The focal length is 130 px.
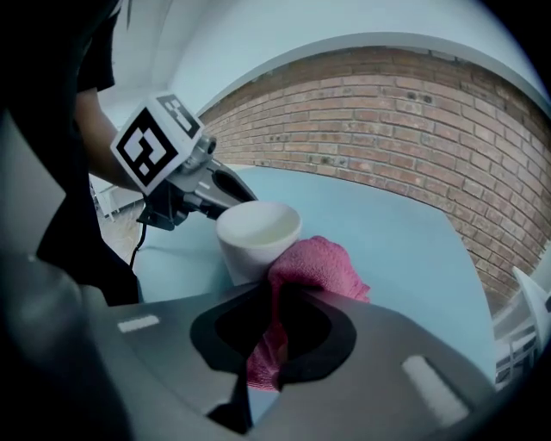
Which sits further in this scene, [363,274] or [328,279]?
[363,274]

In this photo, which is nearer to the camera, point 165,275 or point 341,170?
point 165,275

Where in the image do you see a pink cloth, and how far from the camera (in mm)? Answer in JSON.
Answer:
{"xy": [310, 269], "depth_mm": 95}

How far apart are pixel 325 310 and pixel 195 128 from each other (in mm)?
190

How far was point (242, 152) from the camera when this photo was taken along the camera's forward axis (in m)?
1.04

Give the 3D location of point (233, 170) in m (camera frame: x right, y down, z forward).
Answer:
(-0.323, -0.361, 0.878)

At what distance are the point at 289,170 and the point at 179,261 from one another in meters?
0.78

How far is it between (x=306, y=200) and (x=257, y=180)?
0.31m

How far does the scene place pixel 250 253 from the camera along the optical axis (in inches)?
4.08

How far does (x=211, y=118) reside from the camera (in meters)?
1.14

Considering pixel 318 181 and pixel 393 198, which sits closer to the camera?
pixel 393 198

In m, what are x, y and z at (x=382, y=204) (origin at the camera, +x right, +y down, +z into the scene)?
(0.341, -0.052, 0.361)

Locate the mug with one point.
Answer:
(256,238)

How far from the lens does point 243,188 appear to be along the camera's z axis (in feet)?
0.63

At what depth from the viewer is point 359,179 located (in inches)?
22.03

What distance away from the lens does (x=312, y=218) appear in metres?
0.29

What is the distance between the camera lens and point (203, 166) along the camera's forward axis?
14.0 cm

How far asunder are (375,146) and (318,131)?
0.29 metres

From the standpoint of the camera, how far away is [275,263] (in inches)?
4.13
